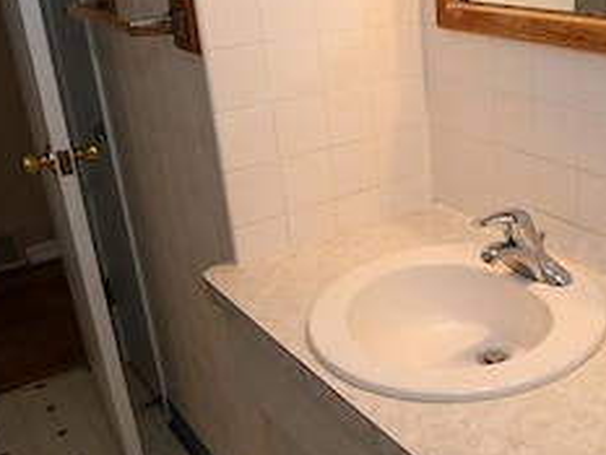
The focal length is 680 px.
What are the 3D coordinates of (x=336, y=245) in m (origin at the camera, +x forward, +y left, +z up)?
(1.42, -0.08, -0.03)

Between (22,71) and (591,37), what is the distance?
4.36 ft

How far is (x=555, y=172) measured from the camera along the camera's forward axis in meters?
1.15

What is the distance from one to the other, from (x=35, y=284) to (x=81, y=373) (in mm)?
800

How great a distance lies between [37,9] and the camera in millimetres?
1534

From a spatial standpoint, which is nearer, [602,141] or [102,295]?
[602,141]

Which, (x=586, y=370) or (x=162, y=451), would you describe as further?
(x=162, y=451)

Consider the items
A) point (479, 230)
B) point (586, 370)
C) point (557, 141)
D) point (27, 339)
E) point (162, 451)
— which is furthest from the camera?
point (27, 339)

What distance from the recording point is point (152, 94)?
1540mm

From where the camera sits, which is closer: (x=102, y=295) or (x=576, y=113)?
(x=576, y=113)

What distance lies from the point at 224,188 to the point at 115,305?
1.22 meters

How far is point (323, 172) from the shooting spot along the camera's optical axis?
1.39 metres

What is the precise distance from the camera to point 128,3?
1488 mm

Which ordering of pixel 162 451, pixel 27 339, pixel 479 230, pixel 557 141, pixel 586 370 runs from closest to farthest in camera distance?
pixel 586 370
pixel 557 141
pixel 479 230
pixel 162 451
pixel 27 339

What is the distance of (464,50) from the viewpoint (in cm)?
127

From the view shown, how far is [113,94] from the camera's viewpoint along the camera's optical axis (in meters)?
1.82

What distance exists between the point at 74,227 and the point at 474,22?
101cm

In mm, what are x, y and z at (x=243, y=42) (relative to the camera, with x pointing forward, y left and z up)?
(1246, 86, 324)

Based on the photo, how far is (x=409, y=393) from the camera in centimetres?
93

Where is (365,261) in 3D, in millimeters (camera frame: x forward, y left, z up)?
(1327, -132, -62)

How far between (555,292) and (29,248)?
9.23 ft

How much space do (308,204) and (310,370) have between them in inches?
17.2

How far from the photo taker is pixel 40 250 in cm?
347
